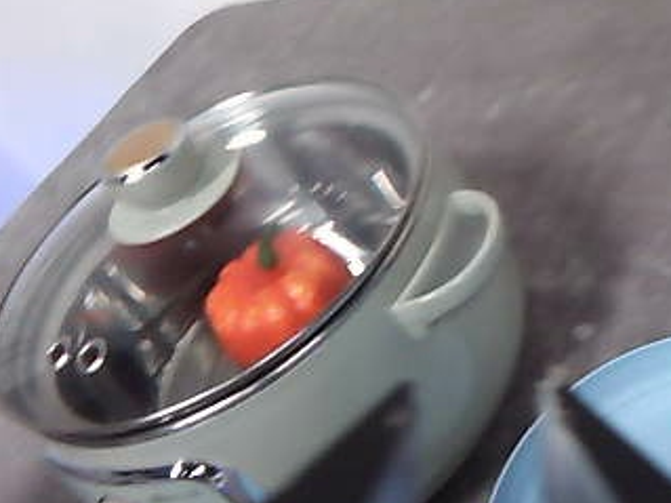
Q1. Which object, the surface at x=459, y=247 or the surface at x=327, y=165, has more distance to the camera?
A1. the surface at x=327, y=165

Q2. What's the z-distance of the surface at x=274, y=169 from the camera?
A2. 541 millimetres

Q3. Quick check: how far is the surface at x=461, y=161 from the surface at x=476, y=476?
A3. 258 millimetres

